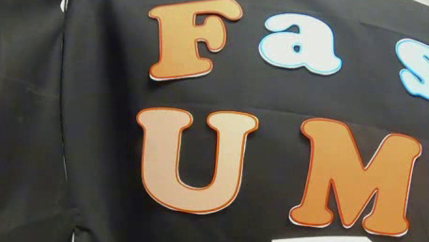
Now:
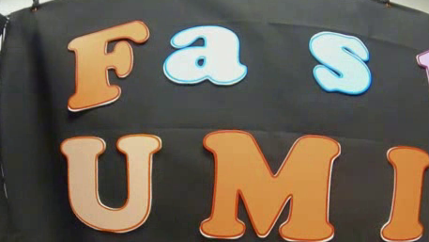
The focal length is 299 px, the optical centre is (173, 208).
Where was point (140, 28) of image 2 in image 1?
[232, 6]
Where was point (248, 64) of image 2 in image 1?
[342, 58]
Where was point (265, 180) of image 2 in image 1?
[356, 171]
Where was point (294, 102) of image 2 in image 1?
[383, 100]
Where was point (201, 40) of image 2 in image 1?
[295, 28]
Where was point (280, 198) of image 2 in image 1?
[367, 190]
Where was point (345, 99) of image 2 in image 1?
[425, 104]
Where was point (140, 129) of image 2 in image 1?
[233, 107]
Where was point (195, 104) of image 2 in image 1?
[291, 88]
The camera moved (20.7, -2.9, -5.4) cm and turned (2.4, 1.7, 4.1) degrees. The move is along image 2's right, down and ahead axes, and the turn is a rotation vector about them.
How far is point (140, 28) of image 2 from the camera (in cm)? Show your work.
In image 1: (232, 6)
Lens distortion: too large to triangulate
Estimated depth ~ 76.7 cm
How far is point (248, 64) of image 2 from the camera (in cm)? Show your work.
In image 1: (342, 58)
Lens distortion: too large to triangulate
Estimated depth ~ 71.8 cm
